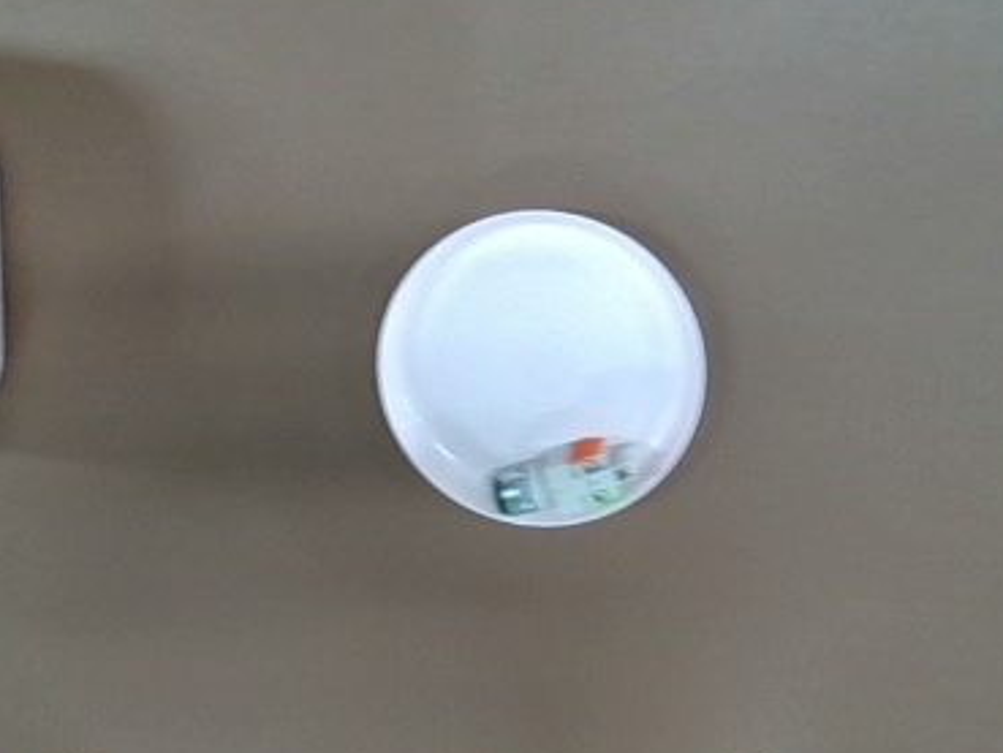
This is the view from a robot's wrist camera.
the pink plate width estimate = 188 mm
